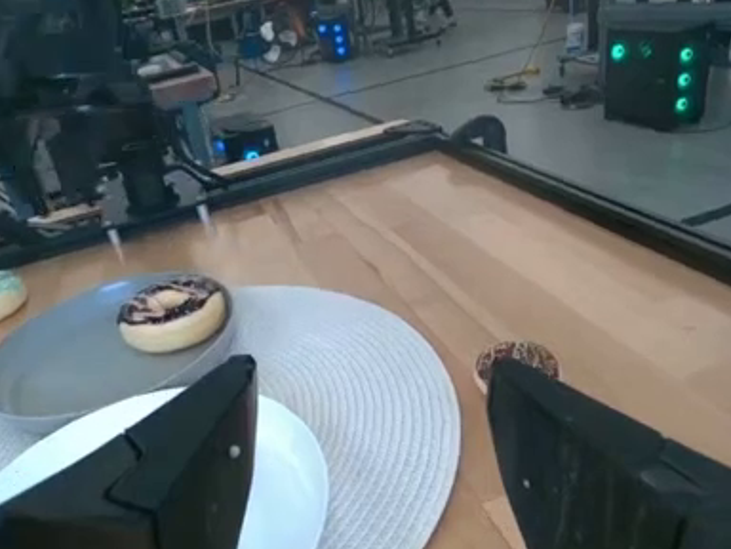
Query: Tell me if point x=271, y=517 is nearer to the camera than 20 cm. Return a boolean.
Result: false
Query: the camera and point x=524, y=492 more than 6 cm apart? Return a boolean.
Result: true
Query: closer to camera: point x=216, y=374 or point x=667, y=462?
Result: point x=667, y=462
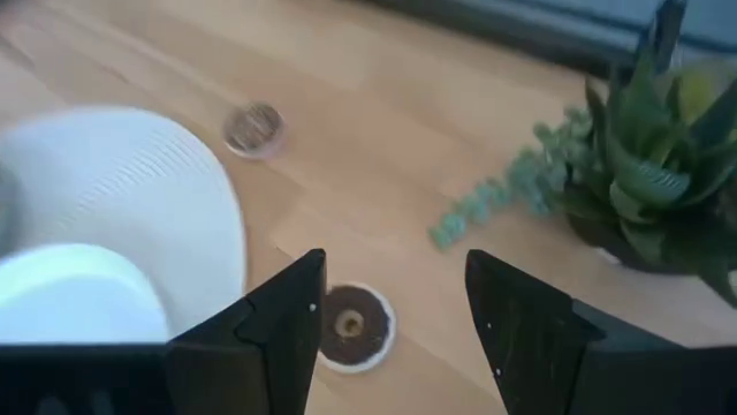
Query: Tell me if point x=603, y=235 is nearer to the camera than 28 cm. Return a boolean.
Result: true
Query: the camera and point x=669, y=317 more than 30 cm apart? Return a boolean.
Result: false
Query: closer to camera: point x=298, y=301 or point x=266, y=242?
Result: point x=298, y=301
